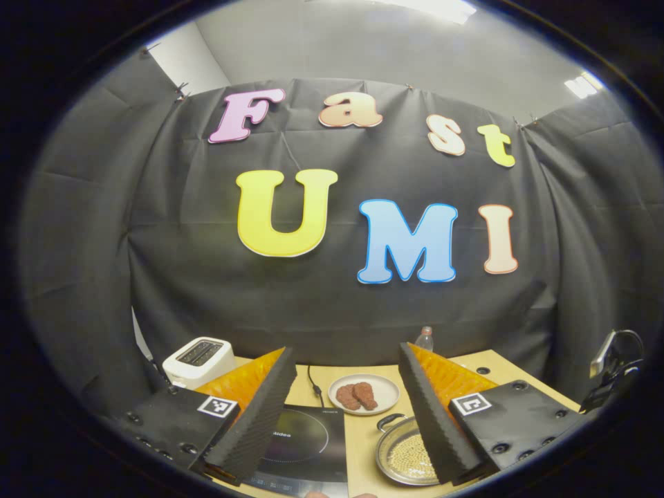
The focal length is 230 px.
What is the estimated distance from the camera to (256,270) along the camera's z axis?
26.36 inches

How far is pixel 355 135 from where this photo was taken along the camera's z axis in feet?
2.269

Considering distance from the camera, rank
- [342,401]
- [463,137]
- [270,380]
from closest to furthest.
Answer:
[270,380], [342,401], [463,137]

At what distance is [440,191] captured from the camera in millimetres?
686

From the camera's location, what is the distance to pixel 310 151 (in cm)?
69.2

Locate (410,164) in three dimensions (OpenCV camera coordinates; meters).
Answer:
(0.271, -0.338, 0.687)

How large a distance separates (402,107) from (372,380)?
1.145 meters

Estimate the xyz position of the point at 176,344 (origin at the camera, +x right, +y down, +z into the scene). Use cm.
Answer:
(-66.4, 45.3, 67.5)

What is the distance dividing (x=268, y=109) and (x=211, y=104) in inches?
12.73

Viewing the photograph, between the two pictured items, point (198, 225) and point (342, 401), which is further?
point (198, 225)

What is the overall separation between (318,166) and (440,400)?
0.742 meters

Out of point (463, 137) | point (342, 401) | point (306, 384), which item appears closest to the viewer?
point (342, 401)

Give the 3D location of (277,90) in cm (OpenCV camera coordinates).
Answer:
(-25.4, -79.0, 71.4)

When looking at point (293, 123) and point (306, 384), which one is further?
point (293, 123)

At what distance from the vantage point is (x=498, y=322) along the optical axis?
0.666 m

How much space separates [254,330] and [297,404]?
1.074 feet

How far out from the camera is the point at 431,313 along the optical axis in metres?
0.676

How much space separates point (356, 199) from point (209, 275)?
570mm

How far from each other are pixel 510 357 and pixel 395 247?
84.2cm

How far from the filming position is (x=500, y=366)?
1.685 feet

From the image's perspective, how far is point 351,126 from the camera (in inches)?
27.22

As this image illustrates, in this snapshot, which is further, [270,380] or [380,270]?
[380,270]

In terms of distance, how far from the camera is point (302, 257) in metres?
0.670
